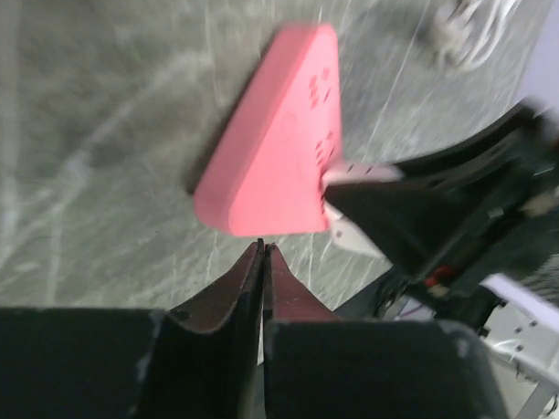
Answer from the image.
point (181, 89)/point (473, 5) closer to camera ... point (181, 89)
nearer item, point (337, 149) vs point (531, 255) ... point (531, 255)
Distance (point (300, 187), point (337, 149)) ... 1.8 inches
